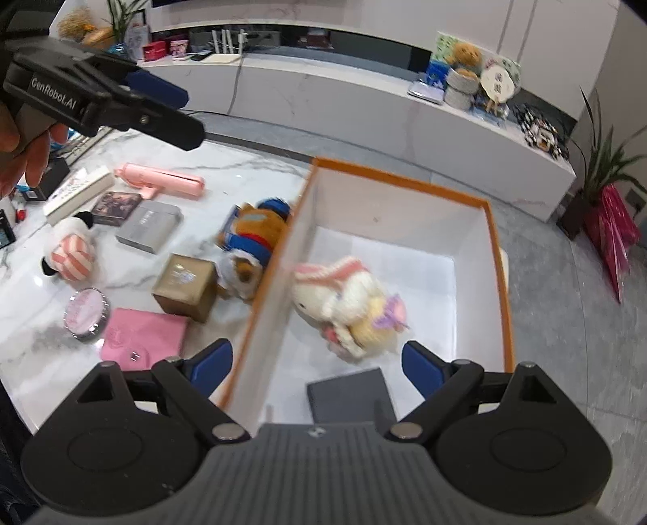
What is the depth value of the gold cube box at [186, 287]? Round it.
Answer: About 12 inches.
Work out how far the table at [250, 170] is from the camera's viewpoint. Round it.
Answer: About 20 inches.
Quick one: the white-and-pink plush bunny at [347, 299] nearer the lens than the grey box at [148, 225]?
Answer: Yes.
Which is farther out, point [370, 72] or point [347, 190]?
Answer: Point [370, 72].
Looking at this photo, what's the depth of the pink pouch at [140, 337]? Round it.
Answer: About 11 inches.
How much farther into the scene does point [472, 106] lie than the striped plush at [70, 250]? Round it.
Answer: About 29 inches.
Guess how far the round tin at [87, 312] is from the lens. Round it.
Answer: About 12 inches.
